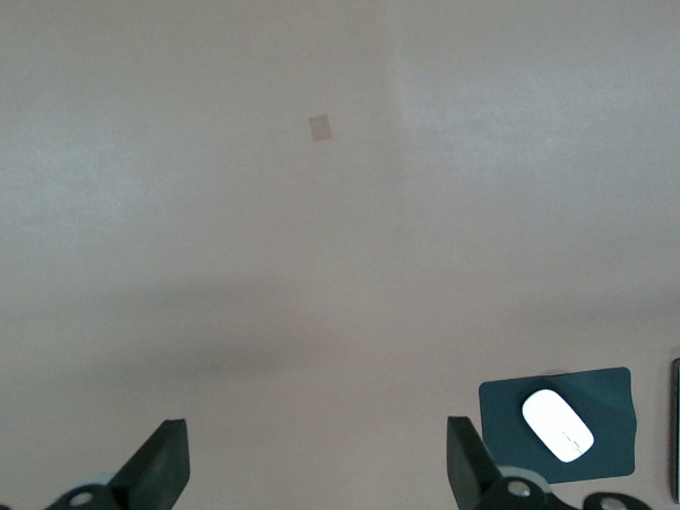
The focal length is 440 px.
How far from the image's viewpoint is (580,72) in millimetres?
529

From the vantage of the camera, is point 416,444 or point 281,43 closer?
point 281,43

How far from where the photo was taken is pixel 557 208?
0.551m

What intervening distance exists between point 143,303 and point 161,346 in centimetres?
6.2

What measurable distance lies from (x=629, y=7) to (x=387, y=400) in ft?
1.879

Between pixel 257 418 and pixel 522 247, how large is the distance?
16.59 inches

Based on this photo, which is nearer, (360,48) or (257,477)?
(360,48)

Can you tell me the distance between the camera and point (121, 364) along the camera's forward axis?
59.2 centimetres

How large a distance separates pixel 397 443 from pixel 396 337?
153 mm

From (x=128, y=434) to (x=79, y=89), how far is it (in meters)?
0.459

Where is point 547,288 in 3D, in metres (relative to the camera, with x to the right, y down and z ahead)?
(0.270, 0.044, 0.565)

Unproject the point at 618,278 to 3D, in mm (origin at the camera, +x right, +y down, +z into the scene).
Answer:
(363, 31, 561)

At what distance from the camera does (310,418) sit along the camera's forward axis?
59.6cm

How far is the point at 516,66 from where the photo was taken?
530mm

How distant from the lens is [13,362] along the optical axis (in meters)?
0.595

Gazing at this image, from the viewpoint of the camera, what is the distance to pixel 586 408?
585 millimetres

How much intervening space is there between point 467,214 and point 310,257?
0.682 ft

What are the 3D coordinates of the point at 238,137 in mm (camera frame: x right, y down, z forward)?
(-127, -146, 549)

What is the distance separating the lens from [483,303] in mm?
570

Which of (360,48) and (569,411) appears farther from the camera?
(569,411)

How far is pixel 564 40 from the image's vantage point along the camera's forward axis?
1.719 ft
